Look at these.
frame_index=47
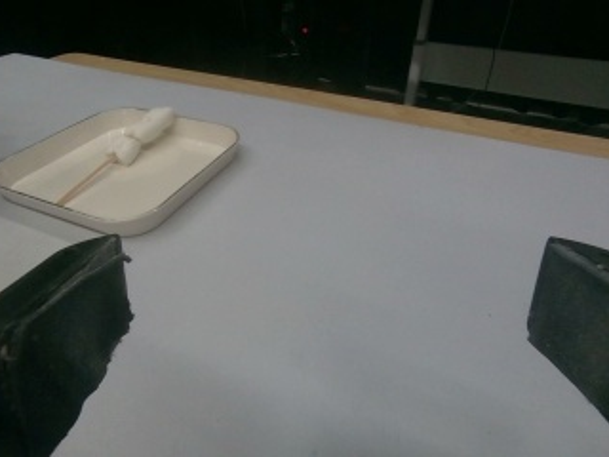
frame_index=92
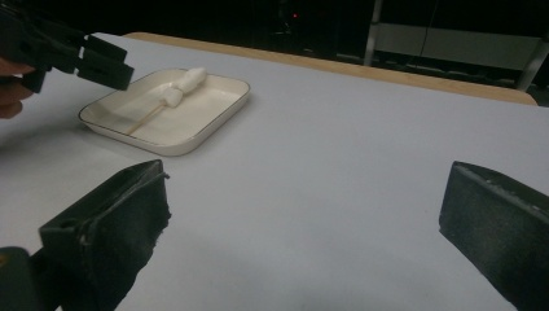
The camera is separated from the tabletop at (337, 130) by 29.9 centimeters.
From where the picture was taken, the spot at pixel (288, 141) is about 28.4 centimeters away.
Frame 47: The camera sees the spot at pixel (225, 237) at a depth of 26.6 centimeters.
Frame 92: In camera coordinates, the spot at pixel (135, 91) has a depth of 35.7 centimeters.
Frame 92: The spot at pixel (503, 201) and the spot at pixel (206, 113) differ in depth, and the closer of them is the spot at pixel (503, 201).
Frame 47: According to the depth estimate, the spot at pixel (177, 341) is 20.2 centimeters from the camera.
